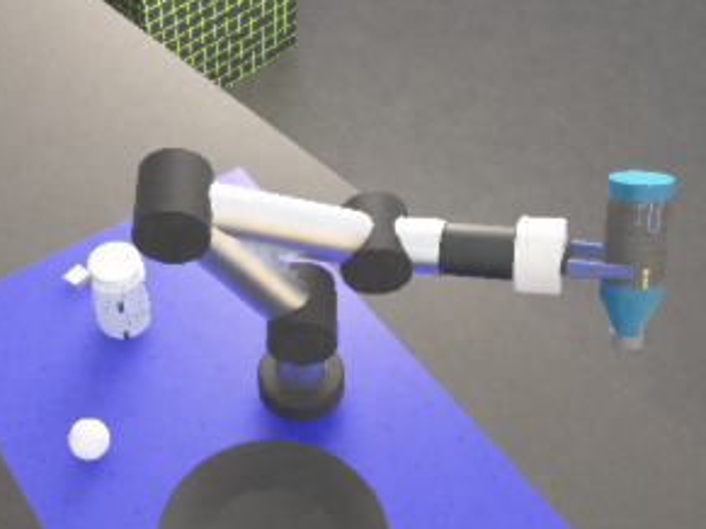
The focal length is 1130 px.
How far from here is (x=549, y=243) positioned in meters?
1.096

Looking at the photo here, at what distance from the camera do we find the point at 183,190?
990 millimetres

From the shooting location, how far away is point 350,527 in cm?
113.2

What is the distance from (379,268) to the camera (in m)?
1.139

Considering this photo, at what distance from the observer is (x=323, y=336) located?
43.91 inches

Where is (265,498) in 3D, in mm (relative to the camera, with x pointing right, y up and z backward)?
(-89, -240, -1154)

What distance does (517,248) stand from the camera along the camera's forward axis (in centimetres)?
110.1

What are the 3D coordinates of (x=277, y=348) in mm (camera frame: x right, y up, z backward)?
(-75, -84, -1128)

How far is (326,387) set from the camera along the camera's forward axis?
1211mm

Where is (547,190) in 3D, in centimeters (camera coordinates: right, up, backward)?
(42.9, 16.4, -260.8)

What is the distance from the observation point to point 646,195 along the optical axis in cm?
106.4

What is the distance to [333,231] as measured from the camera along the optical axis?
43.40 inches
